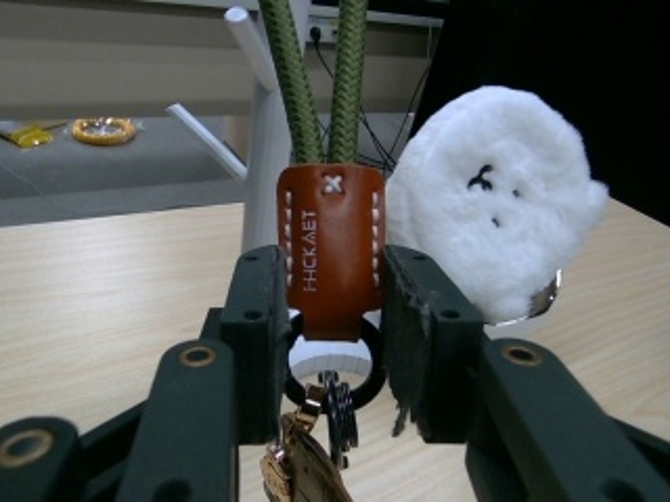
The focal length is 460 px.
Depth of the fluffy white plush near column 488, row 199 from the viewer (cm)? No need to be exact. Estimated at 30cm.
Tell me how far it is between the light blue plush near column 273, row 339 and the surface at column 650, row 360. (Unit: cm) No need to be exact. I don't see a light blue plush.
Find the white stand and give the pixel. column 264, row 157
